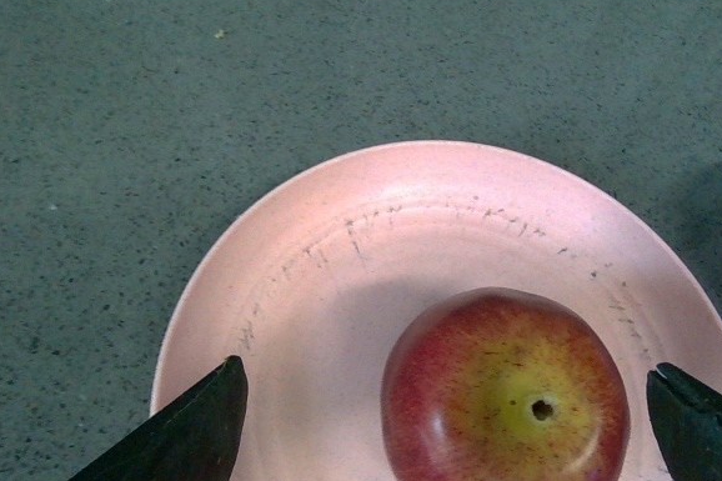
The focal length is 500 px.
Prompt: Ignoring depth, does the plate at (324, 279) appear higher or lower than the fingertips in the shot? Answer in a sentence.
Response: The plate at (324, 279) is higher in the shot.

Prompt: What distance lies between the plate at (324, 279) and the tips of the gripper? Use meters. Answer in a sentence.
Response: From the fingertips, the distance to the plate at (324, 279) comes to 0.130 meters.

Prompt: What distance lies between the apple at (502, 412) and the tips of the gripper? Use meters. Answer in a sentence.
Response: From the fingertips, the distance to the apple at (502, 412) comes to 0.040 meters.

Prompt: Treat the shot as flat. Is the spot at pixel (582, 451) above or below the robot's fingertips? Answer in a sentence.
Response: In the shot, the spot at pixel (582, 451) is below the robot's fingertips.

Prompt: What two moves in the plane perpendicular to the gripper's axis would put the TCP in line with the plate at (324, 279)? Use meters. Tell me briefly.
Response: The gripper should go 0.041 meters left and 0.045 meters down.

